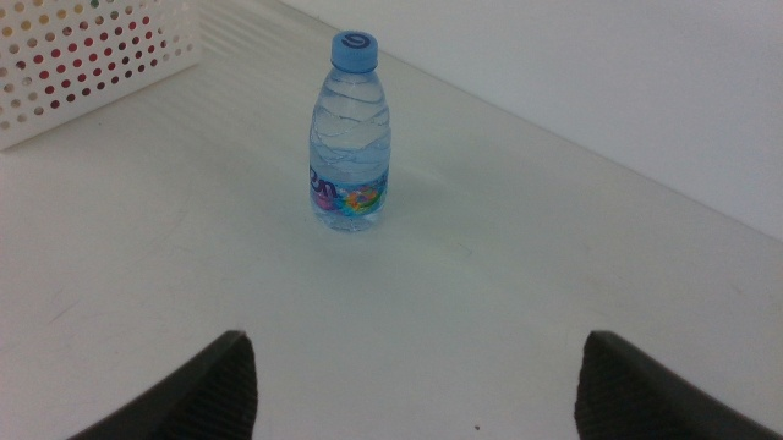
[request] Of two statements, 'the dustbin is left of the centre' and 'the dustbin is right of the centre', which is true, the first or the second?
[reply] the first
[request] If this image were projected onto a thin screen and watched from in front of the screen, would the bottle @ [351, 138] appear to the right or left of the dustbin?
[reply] right
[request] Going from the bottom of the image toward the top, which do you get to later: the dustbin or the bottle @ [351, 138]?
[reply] the dustbin
